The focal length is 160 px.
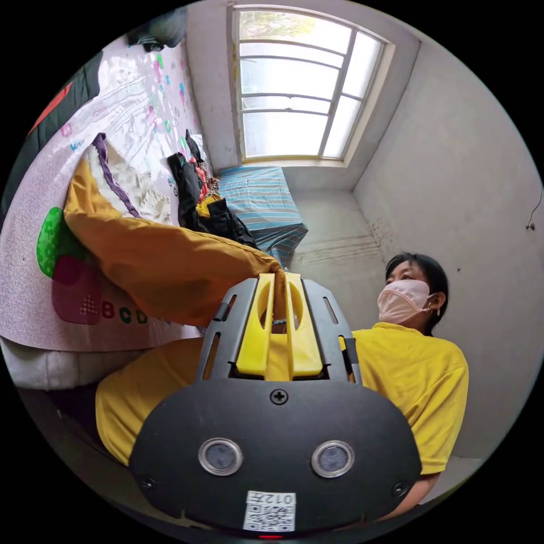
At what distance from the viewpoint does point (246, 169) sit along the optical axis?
2.21m

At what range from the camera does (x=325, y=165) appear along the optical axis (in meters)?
2.48

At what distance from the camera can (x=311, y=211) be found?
3.00m

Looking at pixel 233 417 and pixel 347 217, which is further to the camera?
pixel 347 217

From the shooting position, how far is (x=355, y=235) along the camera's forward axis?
2.96 meters

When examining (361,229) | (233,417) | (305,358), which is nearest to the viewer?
(233,417)

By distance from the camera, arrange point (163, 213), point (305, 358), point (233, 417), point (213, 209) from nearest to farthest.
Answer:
point (233, 417) < point (305, 358) < point (163, 213) < point (213, 209)

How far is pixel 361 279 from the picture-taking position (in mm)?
2751

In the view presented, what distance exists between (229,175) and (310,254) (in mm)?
1914

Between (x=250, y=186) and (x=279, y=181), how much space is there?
466 mm

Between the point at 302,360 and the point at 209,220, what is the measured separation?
4.149 ft

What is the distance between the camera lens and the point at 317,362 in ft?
0.21

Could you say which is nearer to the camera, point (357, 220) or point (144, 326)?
point (144, 326)

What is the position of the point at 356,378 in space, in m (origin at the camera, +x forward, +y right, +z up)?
(0.056, 0.036, -0.045)

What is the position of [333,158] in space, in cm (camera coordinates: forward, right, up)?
(256.2, 118.3, 236.8)

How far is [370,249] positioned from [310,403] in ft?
11.56

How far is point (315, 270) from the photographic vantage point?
2.71 metres

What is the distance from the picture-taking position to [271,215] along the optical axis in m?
1.95

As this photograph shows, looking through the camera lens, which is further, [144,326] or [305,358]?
[144,326]

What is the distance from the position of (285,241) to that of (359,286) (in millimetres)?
1705

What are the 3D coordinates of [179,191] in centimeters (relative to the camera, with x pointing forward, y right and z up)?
(84.8, -62.3, 56.1)

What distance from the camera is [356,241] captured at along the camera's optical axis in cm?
292.4

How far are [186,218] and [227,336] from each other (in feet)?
3.50
